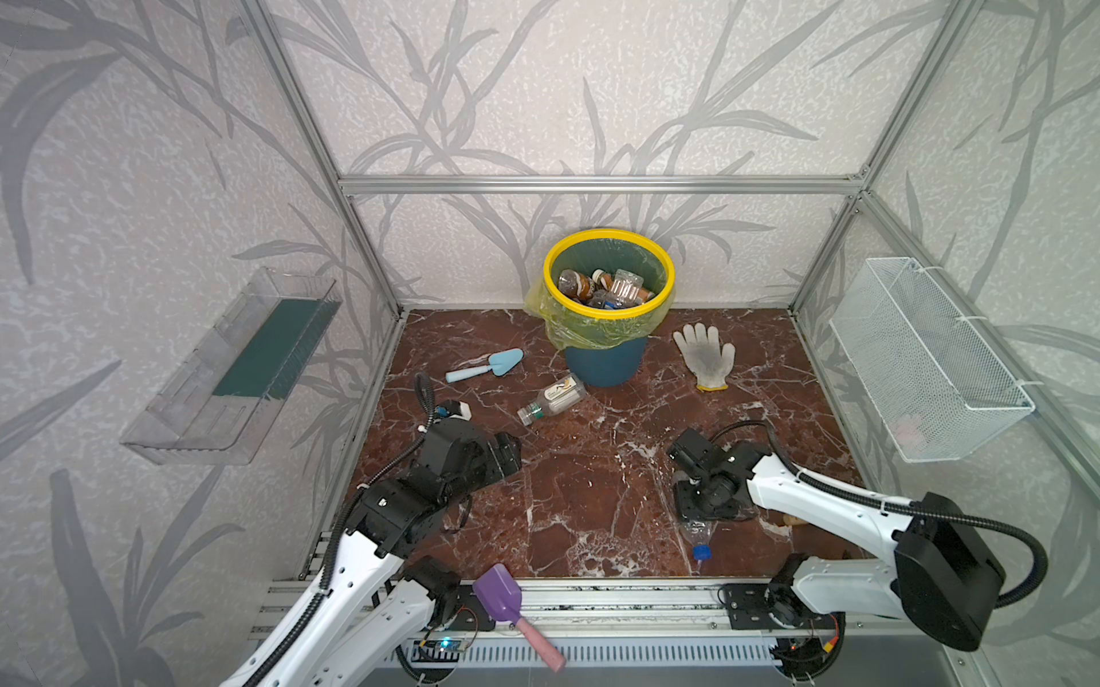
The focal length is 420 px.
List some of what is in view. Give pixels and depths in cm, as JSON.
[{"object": "clear bottle green cap", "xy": [553, 397], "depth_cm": 98.4}, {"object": "white wire mesh basket", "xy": [931, 404], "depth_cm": 78.5}, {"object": "purple scoop with pink handle", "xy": [495, 588], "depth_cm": 75.8}, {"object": "white knitted work glove", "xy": [711, 360], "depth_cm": 110.5}, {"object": "yellow plastic bin liner", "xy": [567, 328], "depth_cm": 88.0}, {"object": "teal bin with yellow rim", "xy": [607, 367], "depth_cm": 110.5}]
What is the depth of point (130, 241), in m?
0.54
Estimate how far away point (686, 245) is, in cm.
113.4
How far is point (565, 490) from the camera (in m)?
0.90
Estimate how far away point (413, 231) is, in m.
1.08
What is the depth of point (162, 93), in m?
0.58
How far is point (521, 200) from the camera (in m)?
1.03
